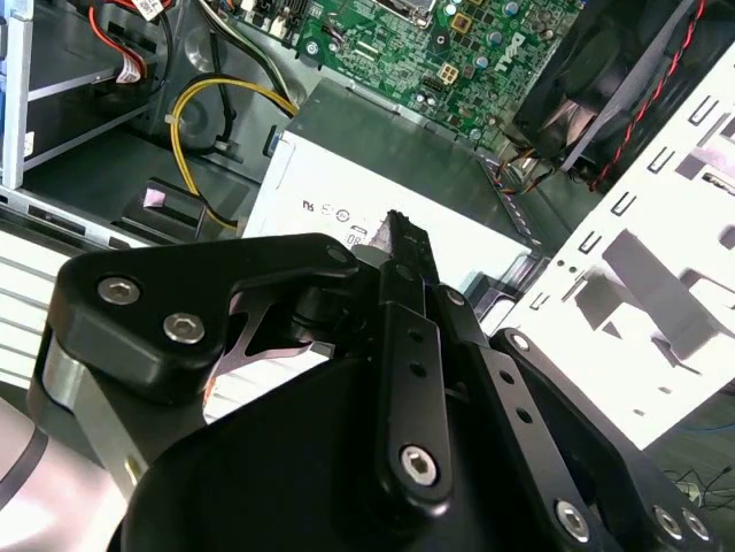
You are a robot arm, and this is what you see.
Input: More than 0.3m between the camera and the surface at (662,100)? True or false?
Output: False
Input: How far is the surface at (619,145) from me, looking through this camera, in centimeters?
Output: About 19.6cm
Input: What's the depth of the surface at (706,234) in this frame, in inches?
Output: About 15.1in
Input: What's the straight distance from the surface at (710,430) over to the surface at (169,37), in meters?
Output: About 2.253m
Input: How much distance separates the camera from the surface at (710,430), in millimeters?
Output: About 1781mm
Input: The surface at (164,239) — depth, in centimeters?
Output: About 23.0cm
